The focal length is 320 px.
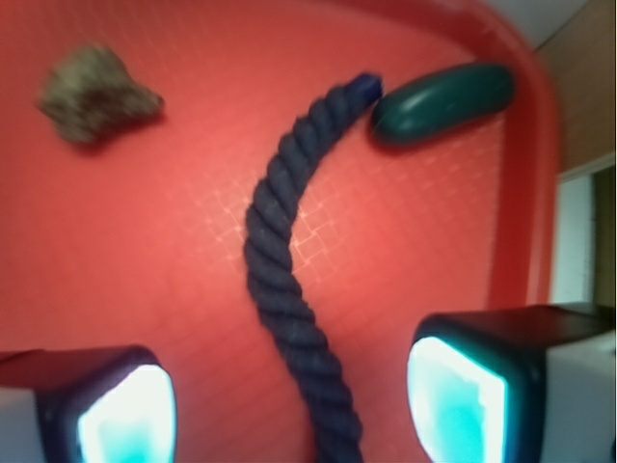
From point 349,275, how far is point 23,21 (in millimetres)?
183

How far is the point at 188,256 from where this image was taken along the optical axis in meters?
0.119

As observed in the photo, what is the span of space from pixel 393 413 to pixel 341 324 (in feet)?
0.133

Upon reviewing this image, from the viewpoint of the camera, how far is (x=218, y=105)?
12.9 centimetres

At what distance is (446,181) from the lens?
0.137 metres

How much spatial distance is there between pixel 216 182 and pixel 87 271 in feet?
0.191

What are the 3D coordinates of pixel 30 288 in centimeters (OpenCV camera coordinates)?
(-9.8, 2.0, 11.1)

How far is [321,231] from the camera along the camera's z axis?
12.6 cm

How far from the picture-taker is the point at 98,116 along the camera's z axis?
10.8 cm

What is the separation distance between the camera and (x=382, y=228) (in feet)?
0.426

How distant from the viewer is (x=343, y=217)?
0.421 ft

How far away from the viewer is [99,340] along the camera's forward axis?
0.366 feet

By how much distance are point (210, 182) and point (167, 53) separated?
0.199ft

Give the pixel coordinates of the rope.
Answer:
(279, 260)

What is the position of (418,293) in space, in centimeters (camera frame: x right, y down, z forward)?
(5.1, 2.3, 12.8)
